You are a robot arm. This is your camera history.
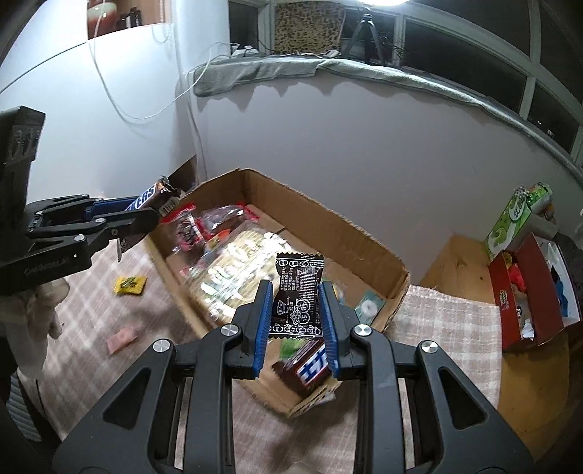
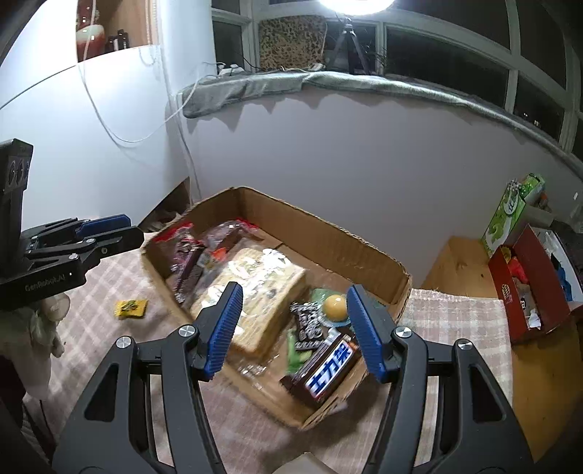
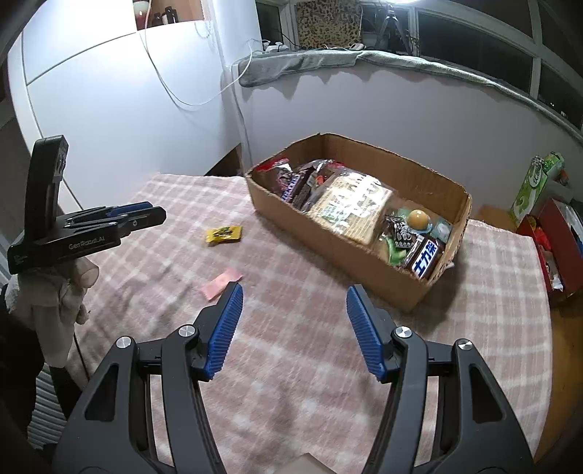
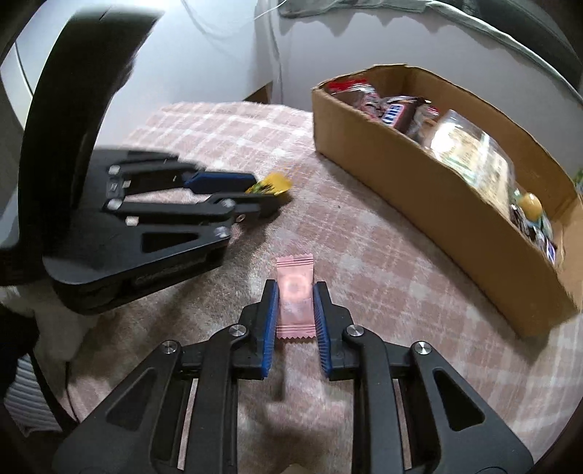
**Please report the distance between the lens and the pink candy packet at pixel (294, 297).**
about 11.8 cm

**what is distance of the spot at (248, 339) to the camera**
about 7.5 cm

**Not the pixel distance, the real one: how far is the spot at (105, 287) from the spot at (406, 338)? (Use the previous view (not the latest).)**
about 38.5 cm

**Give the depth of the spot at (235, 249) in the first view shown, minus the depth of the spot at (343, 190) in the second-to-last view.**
-4.0 cm

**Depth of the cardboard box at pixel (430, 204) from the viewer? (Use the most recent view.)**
about 11.8 cm

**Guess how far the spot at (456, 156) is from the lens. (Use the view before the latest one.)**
about 54.4 cm

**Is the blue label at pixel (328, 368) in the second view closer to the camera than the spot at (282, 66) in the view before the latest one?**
yes

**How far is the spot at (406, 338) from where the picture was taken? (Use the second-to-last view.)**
about 6.9 cm

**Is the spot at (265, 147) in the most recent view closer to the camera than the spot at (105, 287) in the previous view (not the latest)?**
yes

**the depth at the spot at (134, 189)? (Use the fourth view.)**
about 11.7 cm

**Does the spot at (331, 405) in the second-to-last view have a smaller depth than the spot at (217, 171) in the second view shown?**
yes

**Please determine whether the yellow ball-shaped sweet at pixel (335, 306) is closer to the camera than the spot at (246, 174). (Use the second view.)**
yes

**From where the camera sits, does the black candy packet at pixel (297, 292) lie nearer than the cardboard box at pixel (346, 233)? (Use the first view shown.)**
yes

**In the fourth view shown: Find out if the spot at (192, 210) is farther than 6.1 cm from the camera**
yes

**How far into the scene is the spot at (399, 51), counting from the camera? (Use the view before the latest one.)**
about 50.7 cm

